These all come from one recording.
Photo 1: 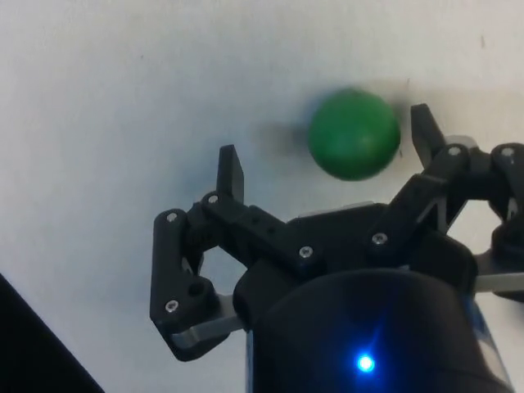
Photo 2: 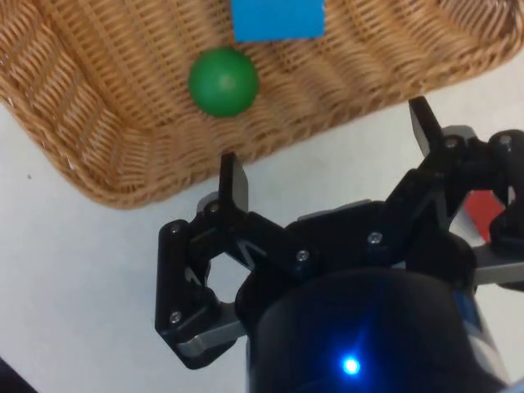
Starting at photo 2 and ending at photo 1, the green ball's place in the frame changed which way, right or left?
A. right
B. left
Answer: A. right
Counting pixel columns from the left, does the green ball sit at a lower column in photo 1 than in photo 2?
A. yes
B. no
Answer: B. no
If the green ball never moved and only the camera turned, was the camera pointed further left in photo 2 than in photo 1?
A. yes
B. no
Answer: B. no
